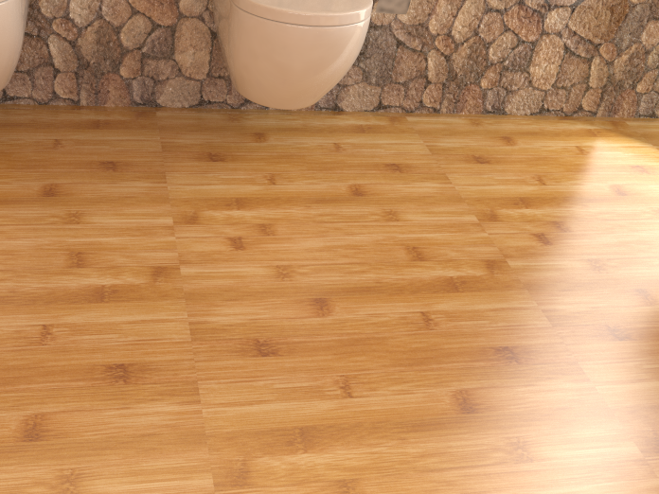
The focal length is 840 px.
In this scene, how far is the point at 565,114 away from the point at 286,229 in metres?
1.33

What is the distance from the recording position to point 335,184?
239cm

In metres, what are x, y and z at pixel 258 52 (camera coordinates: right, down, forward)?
(-0.18, -0.49, 2.11)

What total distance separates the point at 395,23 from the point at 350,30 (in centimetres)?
59

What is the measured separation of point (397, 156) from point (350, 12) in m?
0.62

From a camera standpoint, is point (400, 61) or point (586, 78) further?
point (586, 78)

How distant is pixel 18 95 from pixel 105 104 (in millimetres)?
258

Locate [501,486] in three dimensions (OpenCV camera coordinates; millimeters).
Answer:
(309, 433, 1542)

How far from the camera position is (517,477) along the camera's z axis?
61.7 inches

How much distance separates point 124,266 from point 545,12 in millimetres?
1640

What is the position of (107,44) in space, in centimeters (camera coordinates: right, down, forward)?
(-66, -60, 245)

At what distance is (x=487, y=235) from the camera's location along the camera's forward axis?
7.45ft

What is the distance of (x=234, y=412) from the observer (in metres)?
1.59

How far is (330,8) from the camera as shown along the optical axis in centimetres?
206

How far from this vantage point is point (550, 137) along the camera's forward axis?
113 inches

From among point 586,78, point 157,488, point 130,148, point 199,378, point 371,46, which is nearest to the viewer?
point 157,488

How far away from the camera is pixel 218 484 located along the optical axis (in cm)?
145

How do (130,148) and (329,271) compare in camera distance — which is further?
(130,148)

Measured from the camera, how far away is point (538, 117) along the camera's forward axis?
2.97 meters

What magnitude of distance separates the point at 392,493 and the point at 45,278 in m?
0.90

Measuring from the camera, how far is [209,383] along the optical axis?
165 centimetres

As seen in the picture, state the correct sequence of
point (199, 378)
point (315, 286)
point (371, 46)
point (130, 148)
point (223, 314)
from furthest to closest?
point (371, 46), point (130, 148), point (315, 286), point (223, 314), point (199, 378)

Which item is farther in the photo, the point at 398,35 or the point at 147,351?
the point at 398,35
